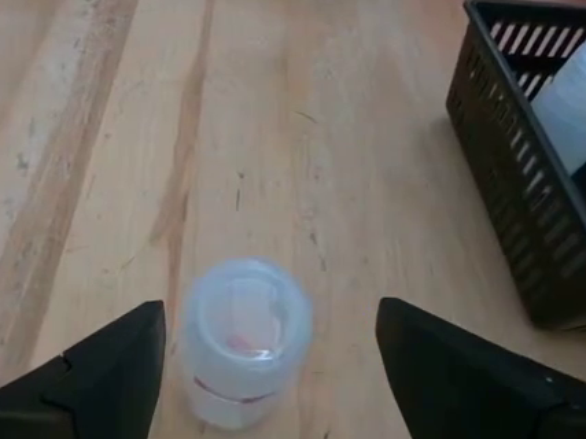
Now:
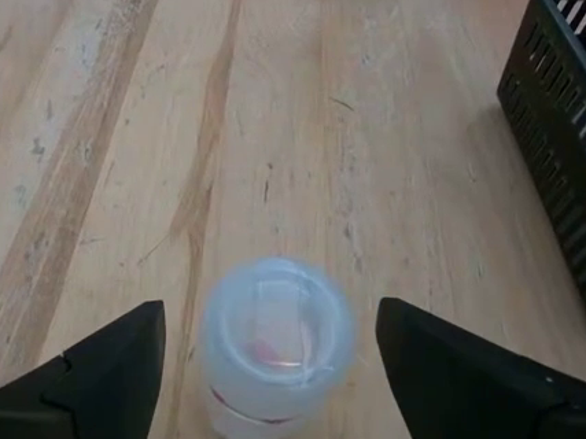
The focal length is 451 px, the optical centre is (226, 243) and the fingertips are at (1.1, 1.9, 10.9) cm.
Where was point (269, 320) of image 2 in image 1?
[244, 315]
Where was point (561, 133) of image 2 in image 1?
[497, 144]
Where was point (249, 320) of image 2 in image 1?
[226, 315]
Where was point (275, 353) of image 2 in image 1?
[249, 343]
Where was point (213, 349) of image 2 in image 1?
[194, 342]
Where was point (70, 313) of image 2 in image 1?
[60, 316]
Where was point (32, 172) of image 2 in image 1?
[17, 185]
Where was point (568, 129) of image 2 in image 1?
[503, 140]
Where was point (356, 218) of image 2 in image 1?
[320, 222]
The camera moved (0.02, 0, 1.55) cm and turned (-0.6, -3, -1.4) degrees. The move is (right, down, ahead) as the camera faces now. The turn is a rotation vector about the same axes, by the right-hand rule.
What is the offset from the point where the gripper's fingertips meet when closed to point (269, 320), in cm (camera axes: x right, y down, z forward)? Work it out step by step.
Same point in image 1: (244, 315)
Lens distortion: small
Without the rotation = (244, 315) rotated by (0.6, 3, 1.4) degrees = (266, 311)
Shift in y = 311 − 320 = -9 px, too small to triangulate
Depth ≈ 9.3 cm
Right of the camera = (x − centre x) × depth ÷ focal length = (269 − 226) × 9.3 ÷ 451 = 0.9 cm
Down from the camera = (y − centre y) × depth ÷ focal length = (320 − 243) × 9.3 ÷ 451 = 1.6 cm
Offset = (right, down, depth) − fingertips = (0.9, 1.6, 9.3) − (1.1, 1.9, 10.9) = (-0.2, -0.3, -1.6) cm
Would the fingertips close on that exact spot? yes
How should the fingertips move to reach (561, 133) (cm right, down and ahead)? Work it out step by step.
Same point in image 1: (497, 144)
Lens distortion: small
Without the rotation = (497, 144) rotated by (0.6, 3, 1.4) degrees = (533, 143)
Shift in x = 533 − 561 = -28 px
Pixels from centre = 533 − 226 = 307 px
Depth = (focal length × move right − pixels from centre × move ahead) ÷ shift = (451 × 0.02 − 307 × 1.55) ÷ (-28) = (9.02 − 475.85) ÷ (-28) = -466.83 ÷ (-28) = 16.7 cm
Right of the camera ≈ 12.6 cm
Down from the camera ≈ -4.1 cm
Offset = (right, down, depth) − fingertips = (12.6, -4.1, 16.7) − (1.1, 1.9, 10.9) = (11.5, -6.0, 5.8) cm
Would the fingertips close on that exact spot? no
